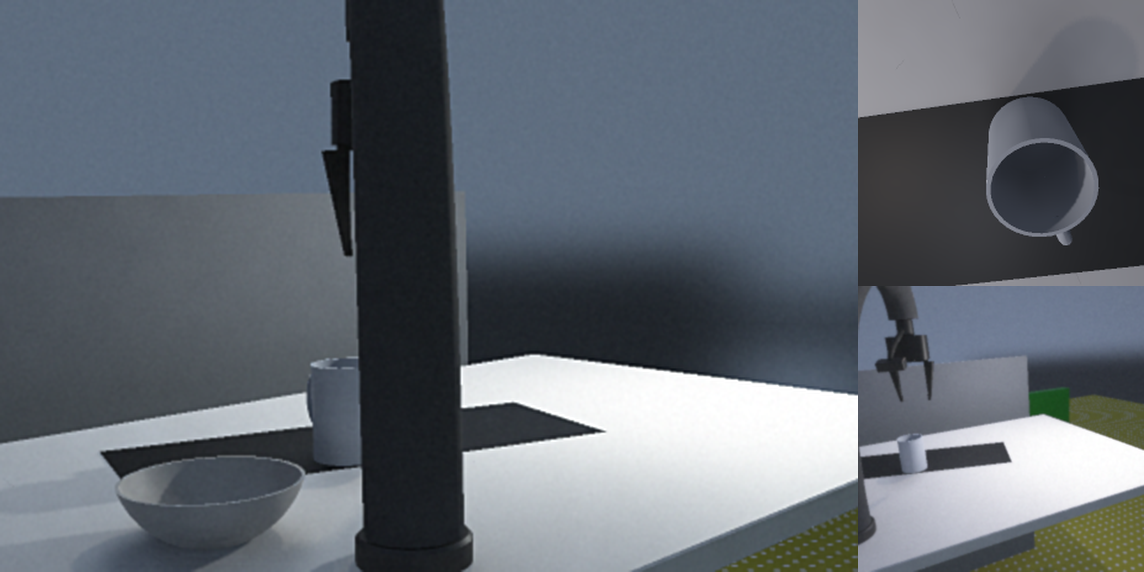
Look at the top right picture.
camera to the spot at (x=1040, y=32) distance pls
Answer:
Approx. 29.9 centimeters
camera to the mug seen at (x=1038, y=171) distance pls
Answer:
Approx. 33.8 centimeters
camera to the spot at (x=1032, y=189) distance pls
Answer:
Approx. 31.1 centimeters
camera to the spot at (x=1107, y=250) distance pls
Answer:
Approx. 38.4 centimeters
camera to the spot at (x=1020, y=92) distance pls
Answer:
Approx. 31.8 centimeters
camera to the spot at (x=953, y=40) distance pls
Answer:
Approx. 30.0 centimeters
